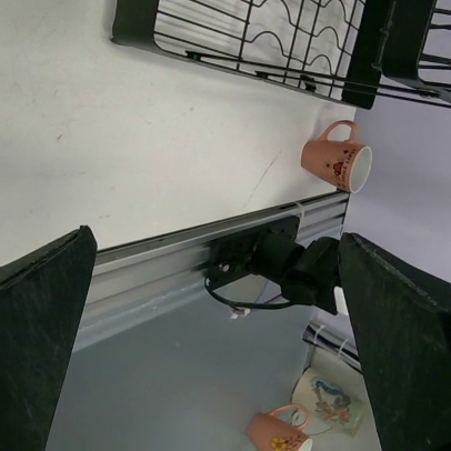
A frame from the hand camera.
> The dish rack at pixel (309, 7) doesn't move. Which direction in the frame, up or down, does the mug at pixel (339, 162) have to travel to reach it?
up
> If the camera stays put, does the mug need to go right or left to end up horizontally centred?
left
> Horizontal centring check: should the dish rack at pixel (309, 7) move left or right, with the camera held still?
left
